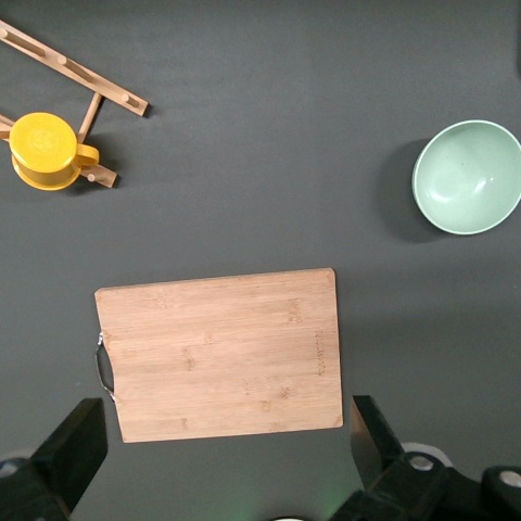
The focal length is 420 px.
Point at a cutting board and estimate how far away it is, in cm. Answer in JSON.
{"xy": [219, 353], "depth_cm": 59.6}
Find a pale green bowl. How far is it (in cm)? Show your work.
Position in the image: (470, 177)
Edge pixels: (431, 139), (508, 215)
Size in pixels = √((508 − 431)² + (215 − 139)²) = 108 px
Actual size ≈ 13.2 cm
Distance from the camera = focal length × actual size / size in pixels = 420 × 13.2 / 108 = 51.3 cm
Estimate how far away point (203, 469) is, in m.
0.649
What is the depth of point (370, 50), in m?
0.522
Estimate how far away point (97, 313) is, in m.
0.599
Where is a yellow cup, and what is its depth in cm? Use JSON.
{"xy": [45, 150], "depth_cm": 45.2}
